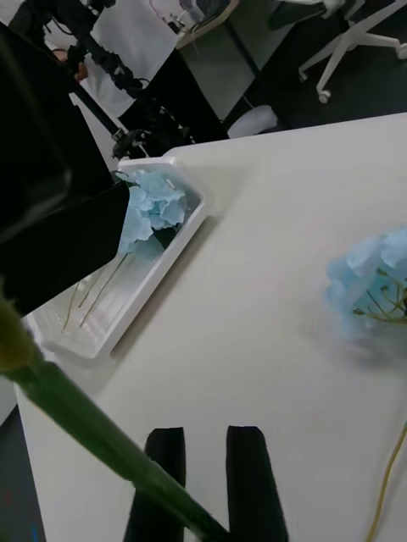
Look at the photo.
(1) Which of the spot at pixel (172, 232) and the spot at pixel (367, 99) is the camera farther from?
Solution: spot at pixel (367, 99)
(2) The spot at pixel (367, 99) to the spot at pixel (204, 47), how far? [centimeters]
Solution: 123.8
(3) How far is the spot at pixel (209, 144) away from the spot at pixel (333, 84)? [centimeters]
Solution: 164.6
